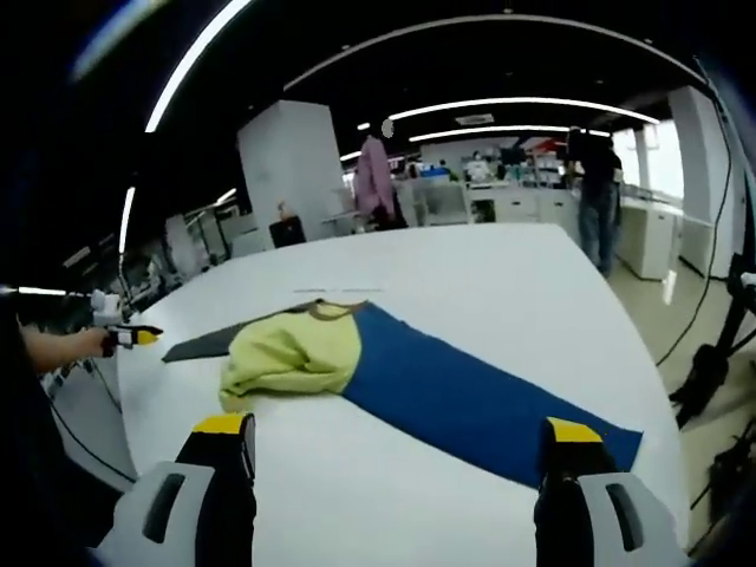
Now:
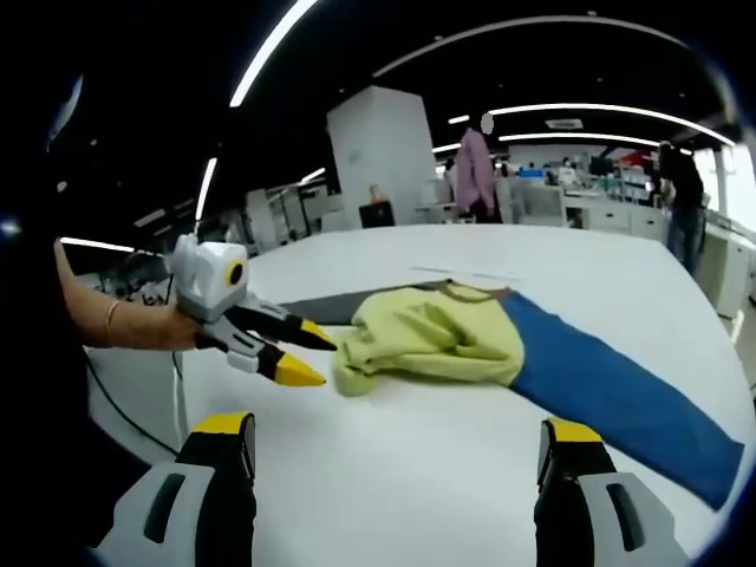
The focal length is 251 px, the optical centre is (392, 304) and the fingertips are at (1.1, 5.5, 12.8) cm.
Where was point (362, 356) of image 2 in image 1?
[229, 381]
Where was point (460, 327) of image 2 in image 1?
[301, 348]
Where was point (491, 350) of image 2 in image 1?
[324, 364]
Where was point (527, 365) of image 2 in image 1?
[357, 374]
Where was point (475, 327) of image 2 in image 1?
[315, 346]
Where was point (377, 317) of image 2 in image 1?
[239, 348]
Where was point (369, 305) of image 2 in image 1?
[238, 337]
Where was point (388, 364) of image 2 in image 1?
[253, 385]
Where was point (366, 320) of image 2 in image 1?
[233, 352]
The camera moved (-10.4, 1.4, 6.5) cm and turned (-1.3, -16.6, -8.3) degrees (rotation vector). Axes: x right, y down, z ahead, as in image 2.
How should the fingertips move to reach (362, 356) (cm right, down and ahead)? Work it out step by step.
Match in image 1: (229, 381)
Lens distortion: too large to triangulate
Estimated depth ≈ 25.5 cm
Right of the camera = (x - centre x) × depth / focal length = (362 - 392) × 25.5 / 251 = -3.0 cm
Down from the camera = (y - centre y) × depth / focal length = (356 - 304) × 25.5 / 251 = 5.3 cm
Offset = (right, down, depth) - fingertips = (-3.0, 5.3, 25.5) - (1.1, 5.5, 12.8) = (-4.1, -0.2, 12.7) cm
Between the fingers? no
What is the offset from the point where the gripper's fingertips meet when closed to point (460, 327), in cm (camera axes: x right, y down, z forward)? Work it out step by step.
Match in image 1: (301, 348)
Lens distortion: too large to triangulate
Estimated depth ≈ 26.4 cm
Right of the camera ≈ 7.3 cm
Down from the camera ≈ 2.5 cm
Offset = (right, down, depth) - fingertips = (7.3, 2.5, 26.4) - (1.1, 5.5, 12.8) = (6.2, -3.0, 13.6) cm
Between the fingers? no
